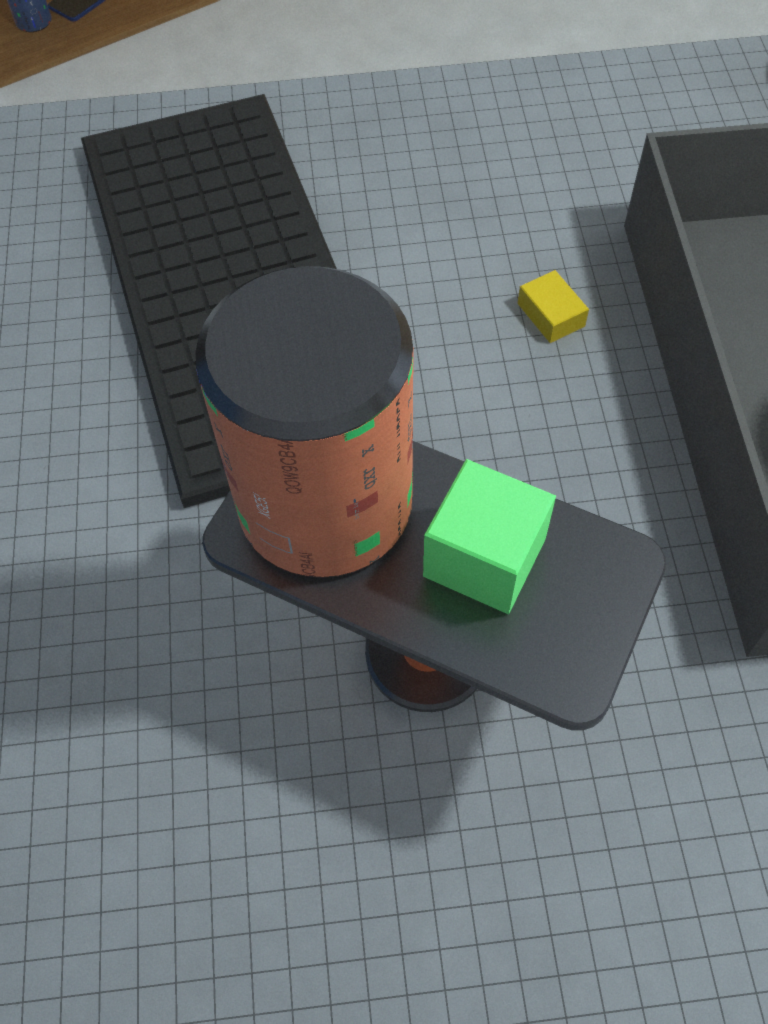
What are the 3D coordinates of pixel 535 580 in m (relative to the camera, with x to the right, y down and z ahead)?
(0.062, 0.028, 0.431)

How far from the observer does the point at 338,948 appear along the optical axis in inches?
18.66

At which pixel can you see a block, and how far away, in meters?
(552, 306), 0.631 meters

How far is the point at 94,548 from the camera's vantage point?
57.6 cm

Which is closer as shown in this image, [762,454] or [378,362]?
[378,362]

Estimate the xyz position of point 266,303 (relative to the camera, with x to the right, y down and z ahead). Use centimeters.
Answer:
(-4.0, -7.2, 36.3)

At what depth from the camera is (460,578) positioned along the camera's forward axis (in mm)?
416

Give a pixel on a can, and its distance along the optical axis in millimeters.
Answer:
(312, 416), 340 millimeters

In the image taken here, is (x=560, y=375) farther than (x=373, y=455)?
Yes

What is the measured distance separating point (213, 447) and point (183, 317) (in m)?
0.096

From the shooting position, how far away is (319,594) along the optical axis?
430 millimetres

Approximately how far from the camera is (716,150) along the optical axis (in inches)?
24.86

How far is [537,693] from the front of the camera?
407mm

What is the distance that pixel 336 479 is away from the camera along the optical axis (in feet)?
1.196

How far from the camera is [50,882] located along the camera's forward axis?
0.490 metres

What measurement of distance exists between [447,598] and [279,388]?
127mm

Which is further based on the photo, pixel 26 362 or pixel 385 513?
pixel 26 362

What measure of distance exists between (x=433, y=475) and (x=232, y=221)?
297 mm

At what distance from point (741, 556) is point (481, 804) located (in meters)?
0.180
